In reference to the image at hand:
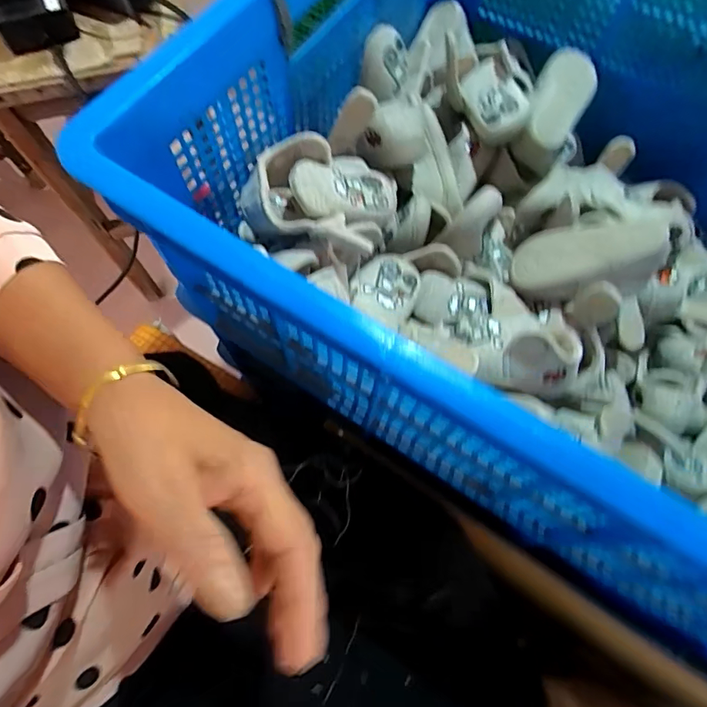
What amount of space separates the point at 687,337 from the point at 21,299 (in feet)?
2.507

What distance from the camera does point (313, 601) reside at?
19.2cm

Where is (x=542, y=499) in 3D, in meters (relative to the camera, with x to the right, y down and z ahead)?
(0.149, 0.115, 0.364)

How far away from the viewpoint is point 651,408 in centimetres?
58.2

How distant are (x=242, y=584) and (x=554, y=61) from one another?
72.1 centimetres

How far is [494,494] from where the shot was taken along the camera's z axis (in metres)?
0.425

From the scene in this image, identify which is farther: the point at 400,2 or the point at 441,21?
the point at 441,21

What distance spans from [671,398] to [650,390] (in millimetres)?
25

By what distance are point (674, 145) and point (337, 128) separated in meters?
0.568

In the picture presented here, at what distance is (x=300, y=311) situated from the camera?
0.274 m

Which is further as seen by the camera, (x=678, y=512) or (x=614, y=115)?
(x=614, y=115)

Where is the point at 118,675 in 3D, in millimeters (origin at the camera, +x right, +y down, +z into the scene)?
(-182, 250, 358)

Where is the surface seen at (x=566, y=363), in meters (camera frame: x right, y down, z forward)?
(0.200, 0.009, 0.433)

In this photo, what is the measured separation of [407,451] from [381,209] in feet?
0.793

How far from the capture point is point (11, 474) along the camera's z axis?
23.1cm

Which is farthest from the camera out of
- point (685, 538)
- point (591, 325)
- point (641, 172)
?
point (641, 172)

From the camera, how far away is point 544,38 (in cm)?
66.9

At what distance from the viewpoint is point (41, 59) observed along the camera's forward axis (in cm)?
47.3

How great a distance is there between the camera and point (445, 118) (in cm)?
65.8

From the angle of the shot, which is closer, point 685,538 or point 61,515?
point 685,538

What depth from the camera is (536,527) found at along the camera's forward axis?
427 mm

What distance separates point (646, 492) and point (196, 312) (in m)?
0.422

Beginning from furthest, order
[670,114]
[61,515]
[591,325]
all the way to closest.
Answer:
1. [670,114]
2. [591,325]
3. [61,515]
